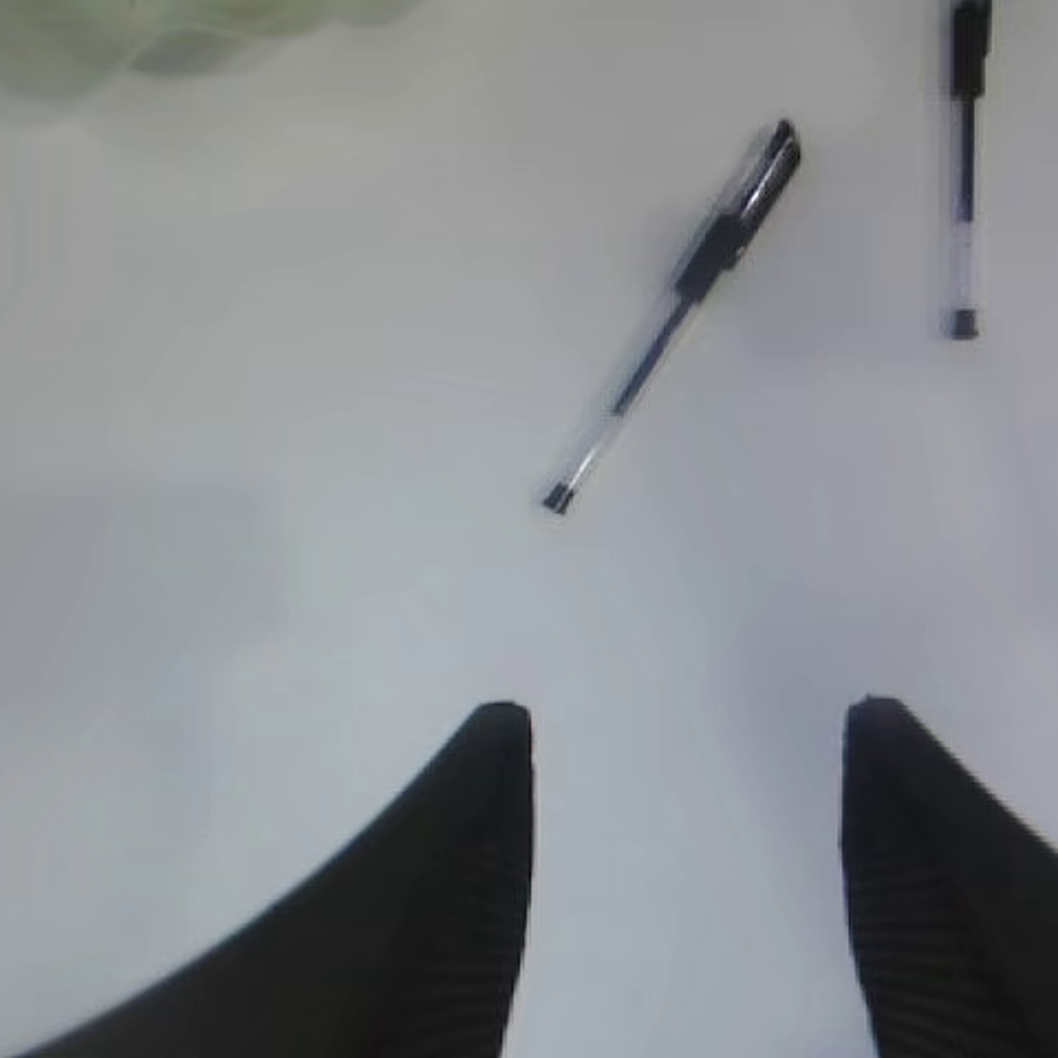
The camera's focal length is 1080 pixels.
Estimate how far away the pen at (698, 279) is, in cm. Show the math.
True size ≈ 14.8 cm
Edges: (553, 512), (793, 129)
Size in the image = √((793 − 553)² + (512 − 129)²) = 452 px
Depth = focal length × true size / size in the image = 1080 × 14.8 / 452 = 35.4 cm
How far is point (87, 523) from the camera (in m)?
0.334
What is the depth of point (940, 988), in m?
0.085
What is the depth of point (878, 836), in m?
0.103
